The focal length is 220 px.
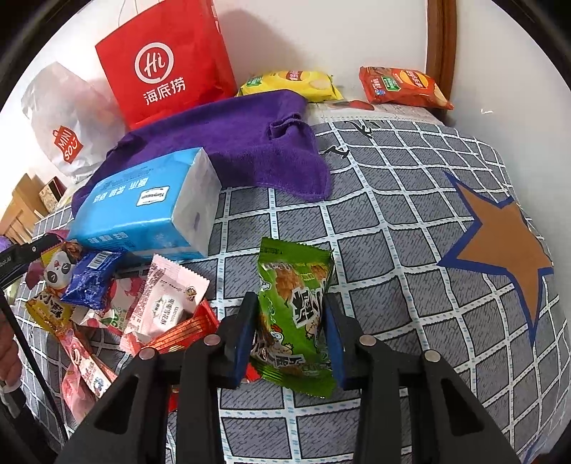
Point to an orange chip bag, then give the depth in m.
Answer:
[403,87], 0.301 m

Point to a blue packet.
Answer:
(91, 278)

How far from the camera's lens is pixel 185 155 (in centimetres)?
15.7

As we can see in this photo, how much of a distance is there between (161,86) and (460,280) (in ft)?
1.616

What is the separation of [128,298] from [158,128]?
34.5 cm

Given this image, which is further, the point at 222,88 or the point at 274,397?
the point at 222,88

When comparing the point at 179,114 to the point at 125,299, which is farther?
the point at 179,114

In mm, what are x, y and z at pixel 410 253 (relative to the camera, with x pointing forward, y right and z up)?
(144, 88, -8)

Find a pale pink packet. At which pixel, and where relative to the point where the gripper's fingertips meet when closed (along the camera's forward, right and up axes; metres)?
(168, 300), offset (0.000, -0.084, -0.002)

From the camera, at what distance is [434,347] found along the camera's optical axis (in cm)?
10.2

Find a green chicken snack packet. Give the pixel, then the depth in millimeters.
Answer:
[293,314], 90 millimeters

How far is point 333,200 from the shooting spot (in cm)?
18.4

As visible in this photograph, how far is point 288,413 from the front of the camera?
95 millimetres

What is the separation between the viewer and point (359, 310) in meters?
0.130

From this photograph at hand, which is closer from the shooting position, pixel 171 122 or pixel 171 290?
pixel 171 290

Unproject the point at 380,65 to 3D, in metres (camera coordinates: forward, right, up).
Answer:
(0.346, 0.205, 0.403)

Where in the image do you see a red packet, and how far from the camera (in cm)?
(178, 332), 10.8 cm

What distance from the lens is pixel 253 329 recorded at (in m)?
0.090

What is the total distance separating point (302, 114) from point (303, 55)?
0.246 m

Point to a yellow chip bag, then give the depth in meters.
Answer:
[291, 84], 0.312 meters

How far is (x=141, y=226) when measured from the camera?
0.124 m

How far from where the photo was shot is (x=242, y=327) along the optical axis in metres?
0.081

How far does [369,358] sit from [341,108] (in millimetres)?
361
